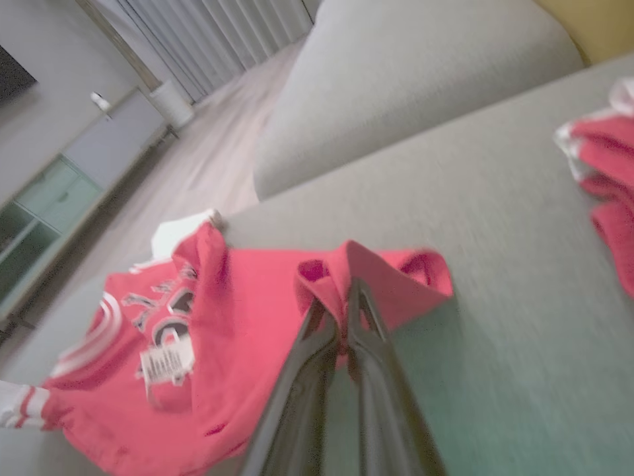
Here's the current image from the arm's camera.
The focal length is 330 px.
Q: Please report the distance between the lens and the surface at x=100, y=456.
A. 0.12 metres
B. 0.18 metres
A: B
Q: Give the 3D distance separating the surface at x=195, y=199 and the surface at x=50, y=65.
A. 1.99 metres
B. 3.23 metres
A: A
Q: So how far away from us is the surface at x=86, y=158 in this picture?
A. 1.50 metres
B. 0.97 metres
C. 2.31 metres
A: C
